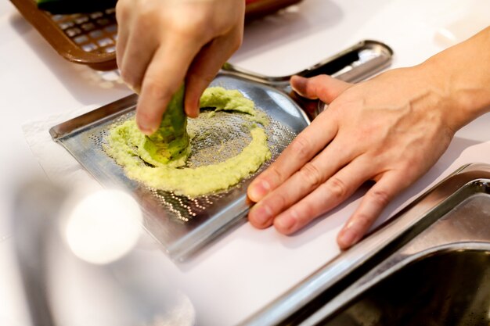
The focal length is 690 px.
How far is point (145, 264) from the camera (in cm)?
44.2
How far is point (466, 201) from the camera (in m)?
0.464
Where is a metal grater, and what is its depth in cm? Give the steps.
Pixel: (207, 148)
Edge pixels: (106, 185), (390, 59)
Size in the image = sqrt((390 - 106)^2 + (185 - 59)^2) = 311 px
True size ≈ 23.0 cm
Depth = focal length * true size / size in the image = 690 * 23.0 / 311 = 51.0 cm
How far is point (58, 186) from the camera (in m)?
0.489
